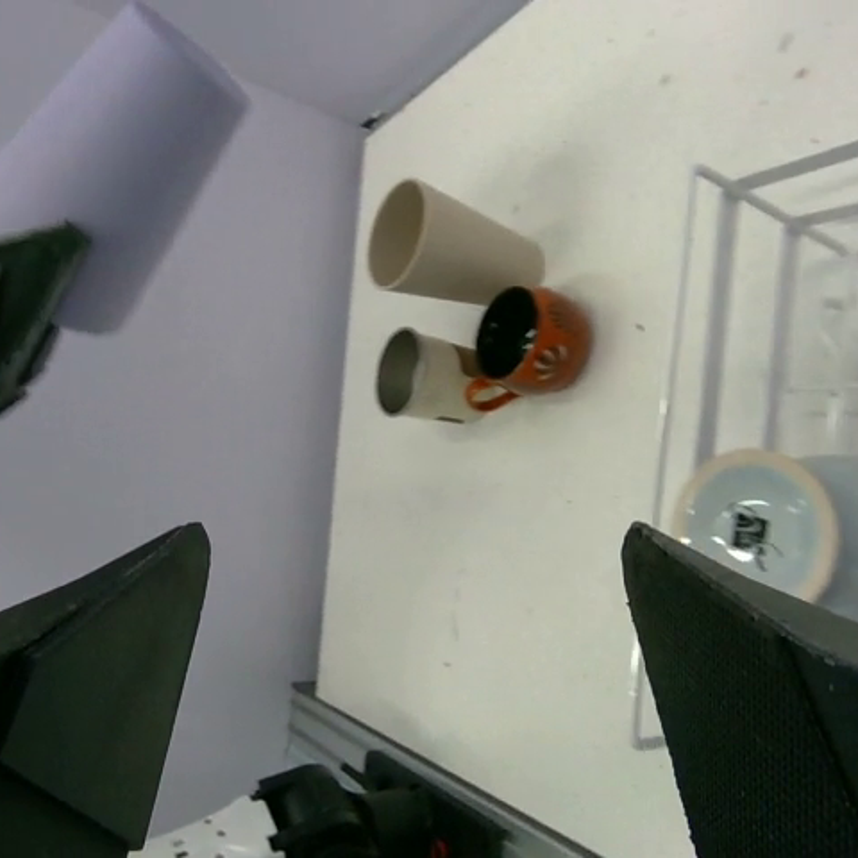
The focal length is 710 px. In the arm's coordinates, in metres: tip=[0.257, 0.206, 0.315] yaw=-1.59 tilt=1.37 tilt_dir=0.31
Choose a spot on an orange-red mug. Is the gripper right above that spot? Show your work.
Orange-red mug: pixel (547, 326)
Spot straight below the gripper: (826, 572)
Error right in the image ≈ -0.204 m
Error up in the image ≈ 0.198 m
Image right, in the arm's axes = (cos(yaw), sin(yaw)) = (cos(-1.59), sin(-1.59)) = (-0.019, -1.000)
Image up, in the arm's axes = (-sin(yaw), cos(yaw)) = (1.000, -0.019)
Move = error right * image right + error up * image up = -0.204 * (-0.019, -1.000) + 0.198 * (1.000, -0.019) = (0.202, 0.200) m
New position = tip + move = (0.257, 0.206) + (0.202, 0.200) = (0.459, 0.406) m
Length of the move = sqrt(0.202^2 + 0.200^2) = 0.284 m
Lined up (within 0.02 m)? 0.284 >= 0.02, so no
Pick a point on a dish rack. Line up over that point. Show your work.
Dish rack: pixel (824, 317)
Spot straight below the gripper: (826, 572)
Error right in the image ≈ -0.047 m
Error up in the image ≈ 0.153 m
Image right, in the arm's axes = (cos(yaw), sin(yaw)) = (cos(-1.59), sin(-1.59)) = (-0.019, -1.000)
Image up, in the arm's axes = (-sin(yaw), cos(yaw)) = (1.000, -0.019)
Move = error right * image right + error up * image up = -0.047 * (-0.019, -1.000) + 0.153 * (1.000, -0.019) = (0.154, 0.044) m
New position = tip + move = (0.257, 0.206) + (0.154, 0.044) = (0.411, 0.250) m
Length of the move = sqrt(0.154^2 + 0.044^2) = 0.160 m
Already lined up (within 0.02 m)? 0.160 >= 0.02, so no
